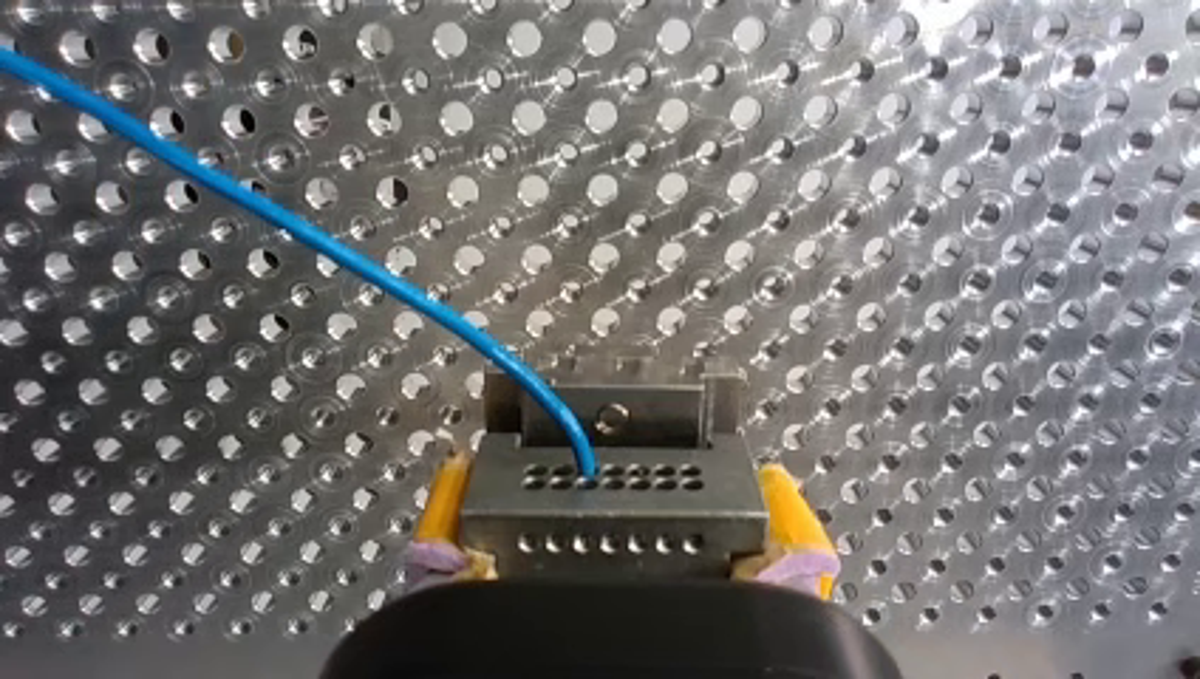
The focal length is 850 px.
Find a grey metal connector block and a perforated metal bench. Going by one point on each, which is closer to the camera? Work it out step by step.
Grey metal connector block: at (609, 502), depth ≈ 11.5 cm
Perforated metal bench: at (918, 256), depth ≈ 25.1 cm
Compare the depths: 11.5 < 25.1
Answer: grey metal connector block
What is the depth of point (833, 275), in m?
0.253
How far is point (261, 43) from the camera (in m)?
0.229
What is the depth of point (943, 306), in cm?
25.6
